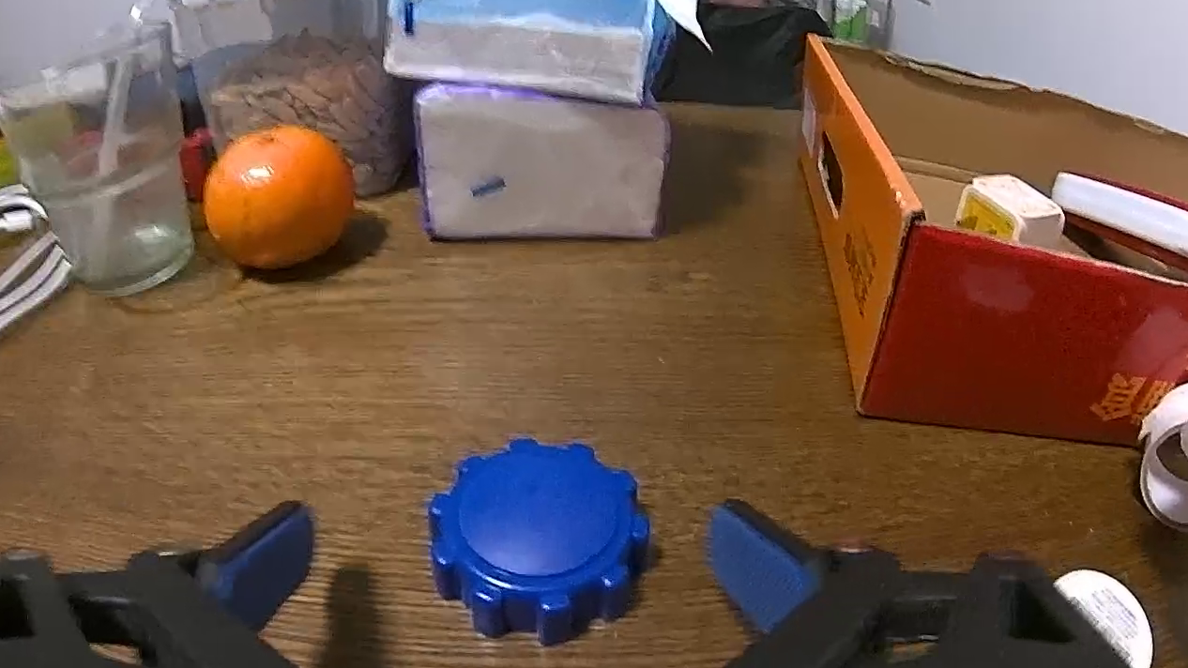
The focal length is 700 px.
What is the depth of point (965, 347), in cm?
17.4
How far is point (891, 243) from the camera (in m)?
0.17
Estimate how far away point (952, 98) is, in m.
0.32
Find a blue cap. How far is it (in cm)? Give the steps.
Position in the image: (540, 549)
Edges: (430, 549), (651, 534)
Size in pixels = sqrt((651 - 430)^2 + (549 - 534)^2) = 222 px
Actual size: about 5.1 cm
Distance = focal length * actual size / size in pixels = 700 * 5.1 / 222 = 16.1 cm
